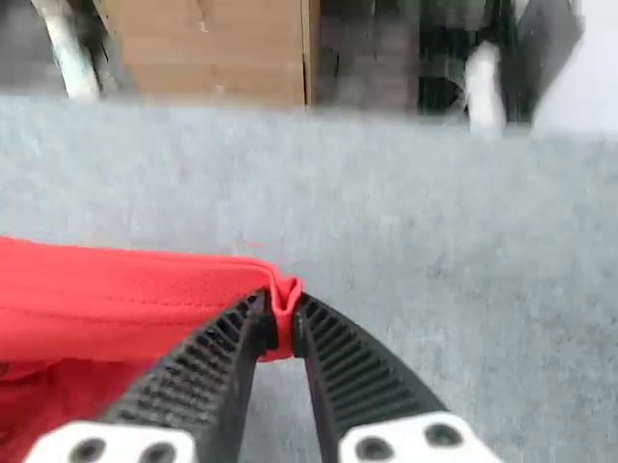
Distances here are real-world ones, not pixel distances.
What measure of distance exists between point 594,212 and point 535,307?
0.297ft

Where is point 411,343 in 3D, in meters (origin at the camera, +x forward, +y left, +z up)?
(0.312, -0.077, -0.084)

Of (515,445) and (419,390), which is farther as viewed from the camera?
(515,445)

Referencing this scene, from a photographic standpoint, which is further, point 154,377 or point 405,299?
point 405,299

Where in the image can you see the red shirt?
[107,300]

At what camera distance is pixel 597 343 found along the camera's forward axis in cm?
30.1

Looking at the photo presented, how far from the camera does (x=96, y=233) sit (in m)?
0.37

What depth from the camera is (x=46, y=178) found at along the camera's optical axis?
15.58 inches

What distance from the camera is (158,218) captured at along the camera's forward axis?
0.37 meters

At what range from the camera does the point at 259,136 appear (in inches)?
15.45

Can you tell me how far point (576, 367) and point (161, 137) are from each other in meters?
0.38

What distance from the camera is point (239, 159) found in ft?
1.26

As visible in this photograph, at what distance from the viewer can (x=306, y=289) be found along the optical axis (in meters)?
0.33

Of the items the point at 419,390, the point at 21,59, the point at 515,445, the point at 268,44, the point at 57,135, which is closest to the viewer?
the point at 419,390

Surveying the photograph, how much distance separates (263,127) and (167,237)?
12.9cm

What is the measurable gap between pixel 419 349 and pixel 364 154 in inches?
6.45

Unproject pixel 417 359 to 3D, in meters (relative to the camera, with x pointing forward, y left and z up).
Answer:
(0.308, -0.080, -0.094)

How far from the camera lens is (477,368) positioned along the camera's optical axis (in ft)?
0.99
